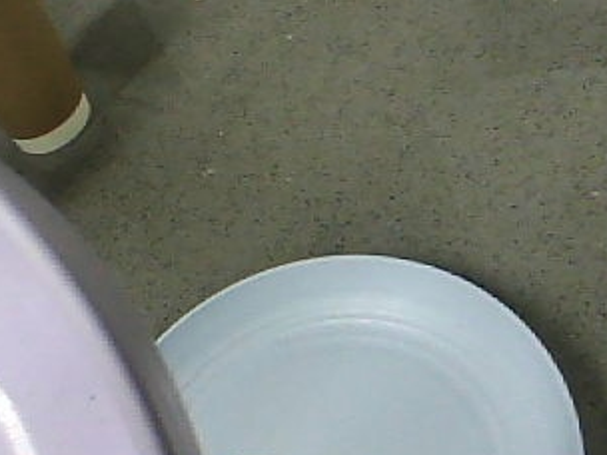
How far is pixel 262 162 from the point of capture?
0.59 metres

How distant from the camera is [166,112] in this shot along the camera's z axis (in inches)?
25.44

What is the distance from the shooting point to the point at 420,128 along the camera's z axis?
568 millimetres

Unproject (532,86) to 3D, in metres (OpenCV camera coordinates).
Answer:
(0.125, -0.077, 0.565)

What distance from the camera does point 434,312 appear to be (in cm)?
46.1

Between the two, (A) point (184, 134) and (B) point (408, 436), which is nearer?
(B) point (408, 436)

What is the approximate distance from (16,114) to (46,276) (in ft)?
1.87

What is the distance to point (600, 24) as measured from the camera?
58.1 centimetres

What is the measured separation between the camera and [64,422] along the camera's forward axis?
138 mm

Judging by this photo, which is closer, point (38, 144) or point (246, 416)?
point (246, 416)

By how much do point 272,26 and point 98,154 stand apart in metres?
0.15

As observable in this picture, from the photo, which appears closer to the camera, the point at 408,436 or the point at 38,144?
the point at 408,436

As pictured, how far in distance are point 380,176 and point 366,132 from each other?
0.04 meters

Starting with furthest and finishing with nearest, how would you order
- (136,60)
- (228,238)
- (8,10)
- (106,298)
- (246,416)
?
1. (136,60)
2. (8,10)
3. (228,238)
4. (246,416)
5. (106,298)

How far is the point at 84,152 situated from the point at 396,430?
31.1 cm

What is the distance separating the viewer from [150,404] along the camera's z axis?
0.306 ft

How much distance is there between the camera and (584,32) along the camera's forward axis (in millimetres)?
580

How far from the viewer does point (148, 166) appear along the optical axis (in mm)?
616

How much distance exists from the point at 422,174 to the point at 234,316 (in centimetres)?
13.2

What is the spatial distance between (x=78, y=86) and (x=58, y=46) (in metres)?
0.03

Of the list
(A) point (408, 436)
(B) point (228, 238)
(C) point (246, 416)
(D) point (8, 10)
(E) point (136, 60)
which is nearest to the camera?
(A) point (408, 436)

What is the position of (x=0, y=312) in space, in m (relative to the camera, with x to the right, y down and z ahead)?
(-0.043, 0.012, 0.136)

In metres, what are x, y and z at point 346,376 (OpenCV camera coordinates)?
(0.021, 0.070, 0.463)
